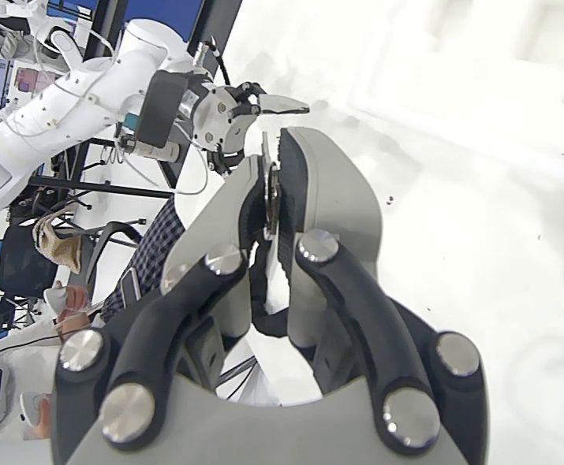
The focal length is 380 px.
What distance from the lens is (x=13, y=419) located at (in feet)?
2.738

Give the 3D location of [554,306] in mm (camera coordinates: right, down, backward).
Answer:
(194, 54, -274)

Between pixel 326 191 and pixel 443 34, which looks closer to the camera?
pixel 326 191

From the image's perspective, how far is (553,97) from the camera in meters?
0.238

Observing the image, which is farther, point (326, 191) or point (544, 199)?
point (544, 199)

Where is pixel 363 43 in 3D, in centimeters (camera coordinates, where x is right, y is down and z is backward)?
(9.3, -21.9, -40.6)

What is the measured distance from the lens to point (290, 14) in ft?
1.694

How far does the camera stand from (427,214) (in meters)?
0.353

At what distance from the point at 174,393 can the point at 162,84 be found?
305 millimetres

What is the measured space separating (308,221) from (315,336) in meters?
0.028

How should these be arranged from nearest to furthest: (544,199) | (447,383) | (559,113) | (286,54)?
(447,383)
(559,113)
(544,199)
(286,54)

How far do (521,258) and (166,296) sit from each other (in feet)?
0.963

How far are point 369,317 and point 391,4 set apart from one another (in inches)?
14.12

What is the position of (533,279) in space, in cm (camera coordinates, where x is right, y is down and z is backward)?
(18.7, 3.6, -28.4)

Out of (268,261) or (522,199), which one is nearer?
(522,199)

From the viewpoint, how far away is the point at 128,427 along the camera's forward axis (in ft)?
0.201

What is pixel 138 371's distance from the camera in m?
0.069

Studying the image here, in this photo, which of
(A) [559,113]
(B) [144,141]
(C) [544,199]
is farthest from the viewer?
(B) [144,141]

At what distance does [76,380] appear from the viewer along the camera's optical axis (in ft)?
0.243

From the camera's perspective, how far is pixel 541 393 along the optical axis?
28.3cm

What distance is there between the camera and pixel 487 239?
0.310 meters

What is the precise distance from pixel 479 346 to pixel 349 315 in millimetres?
290

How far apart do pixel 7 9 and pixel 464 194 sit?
3.157m
